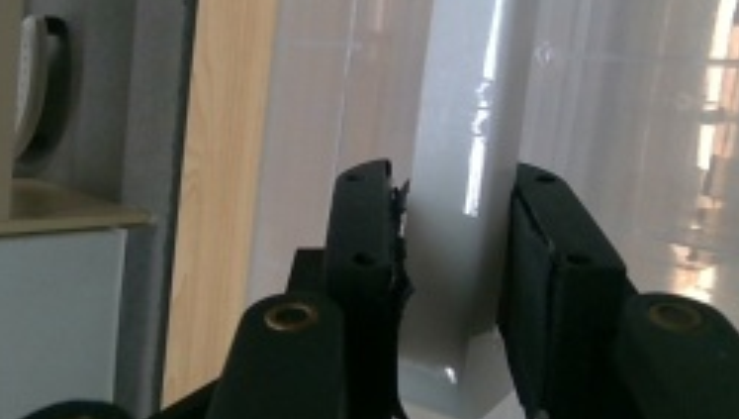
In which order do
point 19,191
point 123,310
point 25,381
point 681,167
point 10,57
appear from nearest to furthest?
point 681,167, point 10,57, point 25,381, point 123,310, point 19,191

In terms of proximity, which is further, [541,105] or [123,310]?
[123,310]

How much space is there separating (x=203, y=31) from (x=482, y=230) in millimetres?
436

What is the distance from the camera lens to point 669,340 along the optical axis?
7.0 cm

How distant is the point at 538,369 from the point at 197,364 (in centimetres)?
45.9

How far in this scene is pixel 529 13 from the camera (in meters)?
0.093

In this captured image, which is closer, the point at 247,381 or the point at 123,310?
the point at 247,381

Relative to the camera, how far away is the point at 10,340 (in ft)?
4.430

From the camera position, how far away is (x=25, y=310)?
53.52 inches

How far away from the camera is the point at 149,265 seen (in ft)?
5.087

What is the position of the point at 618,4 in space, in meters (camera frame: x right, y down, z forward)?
(0.117, -0.096, 0.294)

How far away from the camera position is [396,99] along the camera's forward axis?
36.4cm

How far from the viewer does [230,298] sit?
47.7 cm

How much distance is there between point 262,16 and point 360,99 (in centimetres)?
11.7

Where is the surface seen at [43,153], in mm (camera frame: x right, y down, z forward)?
(-949, -165, 1872)

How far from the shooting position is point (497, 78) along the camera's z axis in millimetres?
92

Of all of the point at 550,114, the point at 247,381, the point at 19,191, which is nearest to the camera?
the point at 247,381

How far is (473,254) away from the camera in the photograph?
0.315ft

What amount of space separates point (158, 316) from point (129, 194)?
31.0cm

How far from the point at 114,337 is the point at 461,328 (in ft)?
5.205

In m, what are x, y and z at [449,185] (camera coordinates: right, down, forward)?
(0.012, -0.004, 0.097)

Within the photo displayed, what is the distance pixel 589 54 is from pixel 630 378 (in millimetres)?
264
